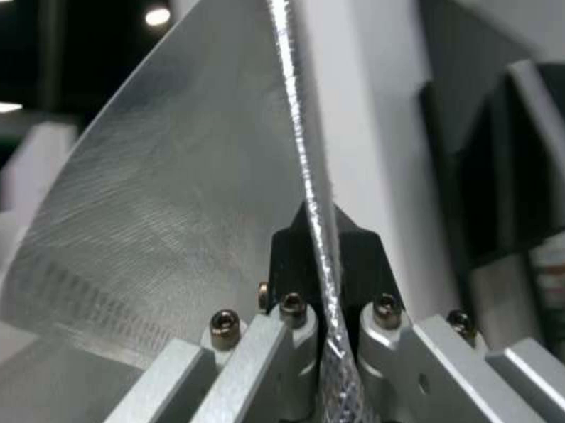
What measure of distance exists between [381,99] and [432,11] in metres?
0.244

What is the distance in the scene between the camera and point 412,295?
917mm

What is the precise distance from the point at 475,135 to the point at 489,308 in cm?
38.2

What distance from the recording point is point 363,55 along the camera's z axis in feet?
3.283

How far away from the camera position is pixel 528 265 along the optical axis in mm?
1203

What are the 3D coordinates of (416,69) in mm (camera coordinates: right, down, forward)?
(459, -363, 1164)

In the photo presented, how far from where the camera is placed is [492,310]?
3.274 ft

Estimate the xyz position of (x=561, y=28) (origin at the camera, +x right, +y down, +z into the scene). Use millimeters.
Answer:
(1782, -881, 2135)

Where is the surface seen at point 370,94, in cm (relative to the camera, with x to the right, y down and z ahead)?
(25.3, -25.1, 98.4)

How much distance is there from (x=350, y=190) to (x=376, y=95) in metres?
0.221

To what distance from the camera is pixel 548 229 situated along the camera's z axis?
3.291 feet

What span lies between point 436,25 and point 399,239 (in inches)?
16.34

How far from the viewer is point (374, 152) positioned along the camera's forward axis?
3.152 feet

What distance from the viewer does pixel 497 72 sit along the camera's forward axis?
104.1 cm

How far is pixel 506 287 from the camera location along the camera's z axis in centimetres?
108.4

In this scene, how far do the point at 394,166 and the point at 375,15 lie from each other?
1.233 feet

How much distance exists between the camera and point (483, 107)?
0.946 m
